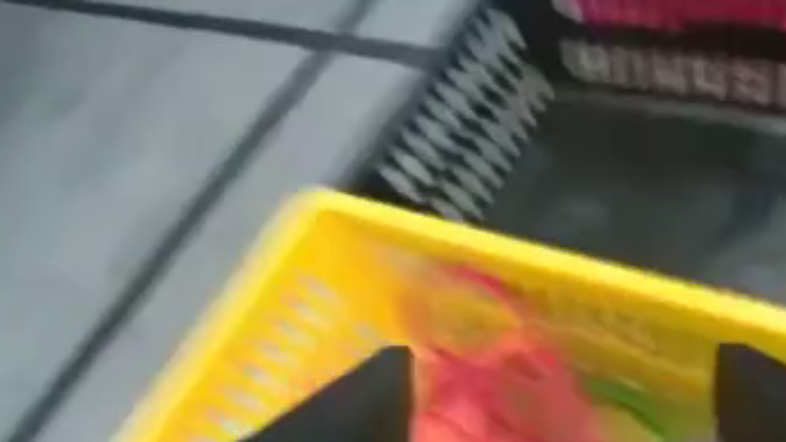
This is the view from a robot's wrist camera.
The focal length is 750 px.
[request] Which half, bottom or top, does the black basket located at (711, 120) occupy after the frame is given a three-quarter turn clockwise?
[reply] top
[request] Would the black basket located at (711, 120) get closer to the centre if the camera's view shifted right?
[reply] yes
